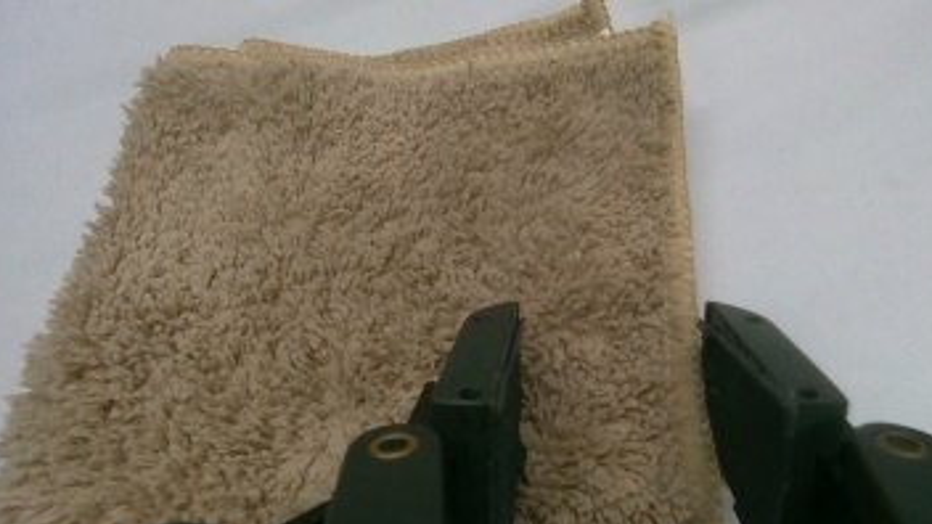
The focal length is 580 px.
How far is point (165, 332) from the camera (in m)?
0.13
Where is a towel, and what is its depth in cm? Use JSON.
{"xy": [358, 197], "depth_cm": 14.9}
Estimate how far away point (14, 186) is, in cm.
17.8
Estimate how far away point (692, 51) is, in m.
0.18
